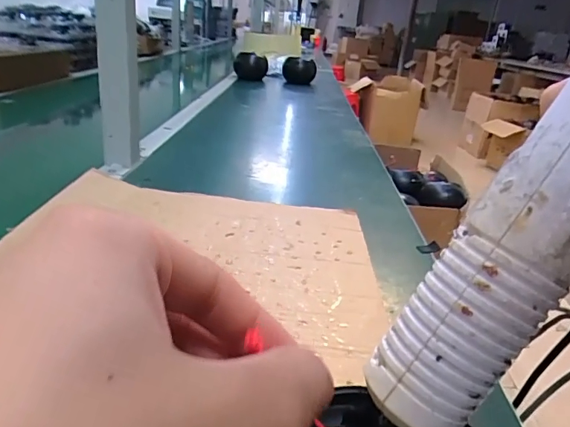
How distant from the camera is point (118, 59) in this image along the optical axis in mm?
607

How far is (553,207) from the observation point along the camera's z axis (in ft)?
0.432

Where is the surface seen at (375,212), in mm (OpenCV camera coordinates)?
(122, -2, 606)

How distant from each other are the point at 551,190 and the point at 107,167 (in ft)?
2.035

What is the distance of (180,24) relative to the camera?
2.613 meters

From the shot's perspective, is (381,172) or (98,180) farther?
(381,172)

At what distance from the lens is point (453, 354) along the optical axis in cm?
14.2

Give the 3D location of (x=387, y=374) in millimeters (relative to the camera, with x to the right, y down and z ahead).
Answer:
(35, 55, 153)

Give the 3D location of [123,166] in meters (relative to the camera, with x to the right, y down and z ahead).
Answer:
(-0.235, -0.069, 0.657)

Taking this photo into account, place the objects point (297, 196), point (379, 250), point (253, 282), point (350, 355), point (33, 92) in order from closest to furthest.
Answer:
point (350, 355)
point (253, 282)
point (379, 250)
point (297, 196)
point (33, 92)

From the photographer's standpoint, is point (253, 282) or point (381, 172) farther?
point (381, 172)

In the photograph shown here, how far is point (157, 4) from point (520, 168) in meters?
2.711

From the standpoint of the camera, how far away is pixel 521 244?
5.33 inches

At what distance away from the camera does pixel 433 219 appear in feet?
3.670

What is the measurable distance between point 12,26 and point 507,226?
5.334 ft

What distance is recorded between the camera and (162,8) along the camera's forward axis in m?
2.511

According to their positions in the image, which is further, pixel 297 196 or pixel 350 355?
pixel 297 196

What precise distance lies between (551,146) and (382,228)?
1.429 feet

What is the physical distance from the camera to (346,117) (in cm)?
118.6

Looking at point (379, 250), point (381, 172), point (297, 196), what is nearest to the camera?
point (379, 250)

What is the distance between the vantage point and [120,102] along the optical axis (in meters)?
0.623

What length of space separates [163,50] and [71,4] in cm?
52.2

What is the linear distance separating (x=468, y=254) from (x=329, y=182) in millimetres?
555
